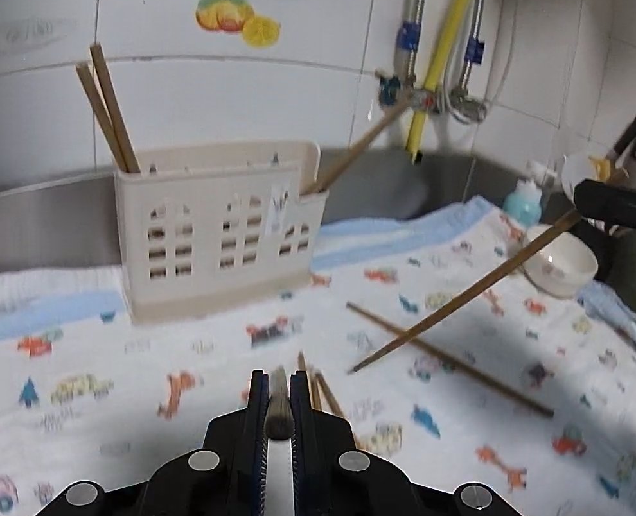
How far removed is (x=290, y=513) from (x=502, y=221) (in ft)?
1.730

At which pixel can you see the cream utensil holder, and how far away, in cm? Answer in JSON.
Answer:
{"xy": [219, 230], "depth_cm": 31.6}

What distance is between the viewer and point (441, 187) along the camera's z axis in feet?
2.215

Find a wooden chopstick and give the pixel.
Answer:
(279, 412)

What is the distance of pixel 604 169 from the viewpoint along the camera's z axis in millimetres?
556

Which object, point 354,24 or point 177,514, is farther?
point 354,24

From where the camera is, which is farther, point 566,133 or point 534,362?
point 566,133

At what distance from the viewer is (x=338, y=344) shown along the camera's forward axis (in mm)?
350

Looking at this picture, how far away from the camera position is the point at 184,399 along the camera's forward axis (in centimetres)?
26.4

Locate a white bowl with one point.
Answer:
(559, 264)

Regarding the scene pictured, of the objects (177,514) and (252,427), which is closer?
(177,514)

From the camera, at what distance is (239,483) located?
2.85 inches

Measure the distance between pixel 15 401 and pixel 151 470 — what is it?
0.409 ft

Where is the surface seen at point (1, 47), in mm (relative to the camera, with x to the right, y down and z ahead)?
(-268, -193, 226)

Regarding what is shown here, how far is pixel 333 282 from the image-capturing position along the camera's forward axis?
1.433 feet

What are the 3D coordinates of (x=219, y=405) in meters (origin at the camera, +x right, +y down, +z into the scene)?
(-0.071, 0.107, 0.267)

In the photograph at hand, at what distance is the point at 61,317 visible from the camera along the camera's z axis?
0.303m

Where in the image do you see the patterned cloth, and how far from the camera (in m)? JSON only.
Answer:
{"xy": [20, 412], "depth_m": 0.210}

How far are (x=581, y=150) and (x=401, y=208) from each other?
349 millimetres

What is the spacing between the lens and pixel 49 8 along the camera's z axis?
0.775 feet

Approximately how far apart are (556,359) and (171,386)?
0.396m
